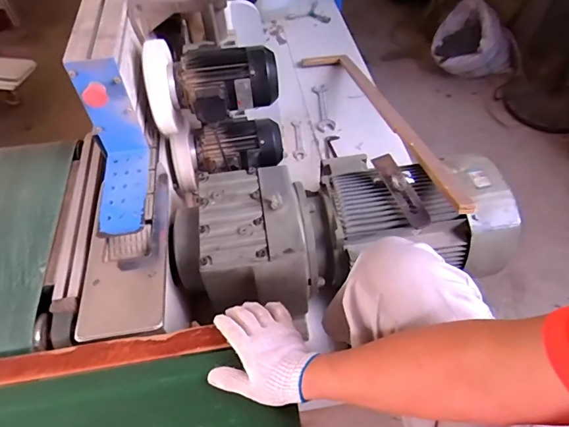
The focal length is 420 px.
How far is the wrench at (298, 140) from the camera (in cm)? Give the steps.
Edges: (293, 120), (299, 160)
True span parallel to the image plane ≈ 13.5 cm
Span in the image = √((299 − 293)² + (160 − 120)²) = 40 px
Distance from the camera = focal length × true span / span in the image = 420 × 13.5 / 40 = 141.8 cm
